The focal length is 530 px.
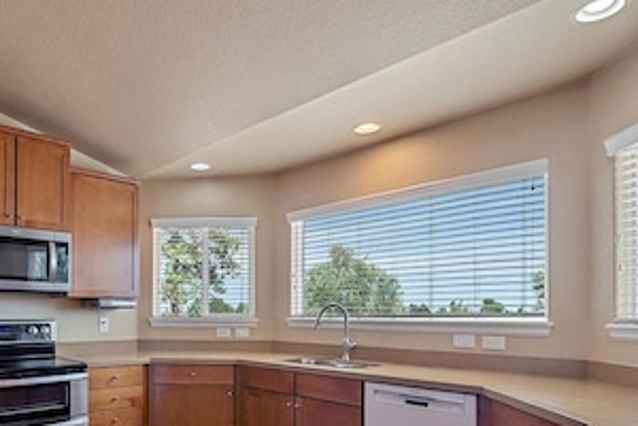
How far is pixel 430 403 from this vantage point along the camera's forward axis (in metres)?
2.65

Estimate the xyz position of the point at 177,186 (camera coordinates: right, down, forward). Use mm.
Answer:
(-1222, -201, 4425)

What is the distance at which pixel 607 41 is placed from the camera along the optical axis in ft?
8.76

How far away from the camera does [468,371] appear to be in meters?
3.13

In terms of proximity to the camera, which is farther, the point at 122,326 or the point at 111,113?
the point at 122,326

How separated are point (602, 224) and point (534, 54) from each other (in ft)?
2.87

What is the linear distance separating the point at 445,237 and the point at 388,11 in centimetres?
166

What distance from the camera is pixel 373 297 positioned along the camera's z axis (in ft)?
12.6

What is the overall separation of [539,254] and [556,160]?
0.49 metres

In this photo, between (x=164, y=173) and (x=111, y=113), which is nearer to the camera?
(x=111, y=113)

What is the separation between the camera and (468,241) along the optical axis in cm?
344

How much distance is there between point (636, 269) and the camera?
2664 millimetres

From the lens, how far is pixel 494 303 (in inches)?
128

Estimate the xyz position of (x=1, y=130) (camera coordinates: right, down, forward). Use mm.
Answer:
(-1963, -499, 3085)

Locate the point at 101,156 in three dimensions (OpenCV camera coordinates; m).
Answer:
(-1.74, -0.43, 4.06)

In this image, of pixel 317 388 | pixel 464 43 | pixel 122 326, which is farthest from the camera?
pixel 122 326

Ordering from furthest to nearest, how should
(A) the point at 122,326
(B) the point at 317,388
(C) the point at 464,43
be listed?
(A) the point at 122,326 > (B) the point at 317,388 > (C) the point at 464,43

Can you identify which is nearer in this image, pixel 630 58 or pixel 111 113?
pixel 630 58

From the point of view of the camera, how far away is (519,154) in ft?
10.7

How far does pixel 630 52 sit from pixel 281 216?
2439 millimetres

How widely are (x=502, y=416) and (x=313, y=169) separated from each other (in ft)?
7.98

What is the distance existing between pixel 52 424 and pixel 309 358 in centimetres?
181

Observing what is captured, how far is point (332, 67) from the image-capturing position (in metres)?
2.67
